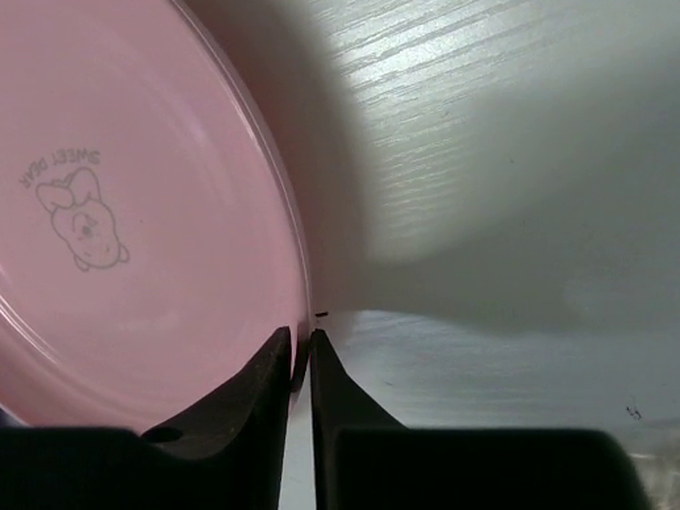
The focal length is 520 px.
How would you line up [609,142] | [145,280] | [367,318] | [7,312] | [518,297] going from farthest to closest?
[7,312] → [145,280] → [367,318] → [518,297] → [609,142]

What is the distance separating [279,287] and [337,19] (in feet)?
0.250

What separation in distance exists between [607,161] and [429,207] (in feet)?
0.135

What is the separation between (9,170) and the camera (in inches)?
7.27

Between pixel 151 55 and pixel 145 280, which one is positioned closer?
pixel 151 55

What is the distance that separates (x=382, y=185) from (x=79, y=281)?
0.128 metres

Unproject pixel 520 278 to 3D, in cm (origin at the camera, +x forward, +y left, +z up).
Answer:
(13.2, -4.6, -0.6)

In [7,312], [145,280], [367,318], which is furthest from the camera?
[7,312]

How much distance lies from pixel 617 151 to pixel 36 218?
0.190 metres

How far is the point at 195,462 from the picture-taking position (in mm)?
42

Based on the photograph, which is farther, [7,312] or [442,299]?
[7,312]

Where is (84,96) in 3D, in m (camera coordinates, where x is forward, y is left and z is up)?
(0.157, 0.079, 0.049)

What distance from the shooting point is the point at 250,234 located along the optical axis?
154 millimetres

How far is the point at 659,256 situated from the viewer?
0.118 m

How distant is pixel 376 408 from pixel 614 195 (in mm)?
73

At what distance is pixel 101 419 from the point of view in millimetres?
218

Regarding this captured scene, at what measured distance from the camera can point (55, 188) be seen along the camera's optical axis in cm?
17.8

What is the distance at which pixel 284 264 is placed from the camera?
154 mm

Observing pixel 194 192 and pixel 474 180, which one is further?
pixel 194 192

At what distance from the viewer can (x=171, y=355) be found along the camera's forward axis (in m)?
0.190

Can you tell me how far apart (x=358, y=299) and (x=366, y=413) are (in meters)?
0.069

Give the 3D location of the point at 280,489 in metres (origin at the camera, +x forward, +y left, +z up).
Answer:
(0.116, 0.014, -0.054)

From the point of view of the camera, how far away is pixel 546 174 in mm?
120
